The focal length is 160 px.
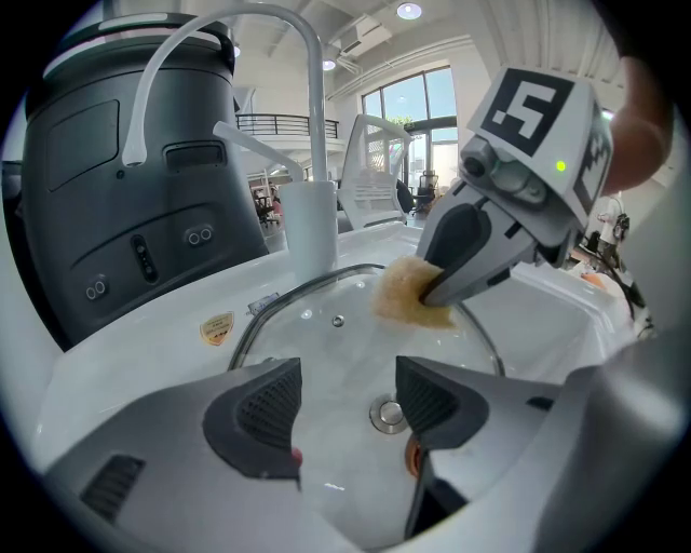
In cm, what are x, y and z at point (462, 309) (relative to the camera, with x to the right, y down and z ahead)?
(16.5, 4.7, 20.3)

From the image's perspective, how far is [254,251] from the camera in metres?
0.382

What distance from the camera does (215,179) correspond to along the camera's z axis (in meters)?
0.251

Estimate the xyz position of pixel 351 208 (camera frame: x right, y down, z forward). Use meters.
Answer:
(0.017, -0.328, 0.744)

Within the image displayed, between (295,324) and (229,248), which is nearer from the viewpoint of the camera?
(295,324)

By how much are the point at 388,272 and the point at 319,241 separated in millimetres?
71

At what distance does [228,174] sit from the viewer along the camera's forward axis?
274mm

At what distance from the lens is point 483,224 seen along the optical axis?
3.94 inches

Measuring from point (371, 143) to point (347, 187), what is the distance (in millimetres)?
241

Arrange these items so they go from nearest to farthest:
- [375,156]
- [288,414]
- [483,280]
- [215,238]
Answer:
[288,414] < [483,280] < [215,238] < [375,156]

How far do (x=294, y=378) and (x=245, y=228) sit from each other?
15.31 inches

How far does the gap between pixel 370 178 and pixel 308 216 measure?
790 millimetres

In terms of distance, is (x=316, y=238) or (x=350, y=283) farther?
(x=350, y=283)

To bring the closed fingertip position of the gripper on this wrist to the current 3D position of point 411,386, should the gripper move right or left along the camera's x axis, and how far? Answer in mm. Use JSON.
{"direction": "right", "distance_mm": 24}

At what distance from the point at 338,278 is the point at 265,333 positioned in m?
0.092

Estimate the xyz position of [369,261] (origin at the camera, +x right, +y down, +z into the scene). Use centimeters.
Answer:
(3.3, -2.3, 23.9)

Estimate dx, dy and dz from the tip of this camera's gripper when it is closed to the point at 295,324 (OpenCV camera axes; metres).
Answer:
(-0.059, -0.007, 0.039)

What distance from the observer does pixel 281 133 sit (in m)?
4.112

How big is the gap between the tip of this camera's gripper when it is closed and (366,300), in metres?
0.086

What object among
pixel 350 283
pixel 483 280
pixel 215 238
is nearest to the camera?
pixel 483 280

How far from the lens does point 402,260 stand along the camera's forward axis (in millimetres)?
126

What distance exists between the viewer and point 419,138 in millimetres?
3731

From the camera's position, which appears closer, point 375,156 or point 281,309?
point 281,309

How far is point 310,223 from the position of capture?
139 millimetres

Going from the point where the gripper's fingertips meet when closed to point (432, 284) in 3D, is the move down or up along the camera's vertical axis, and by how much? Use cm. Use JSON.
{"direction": "up", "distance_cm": 4.7}

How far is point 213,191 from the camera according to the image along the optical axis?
0.255 m

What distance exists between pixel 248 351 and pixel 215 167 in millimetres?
372
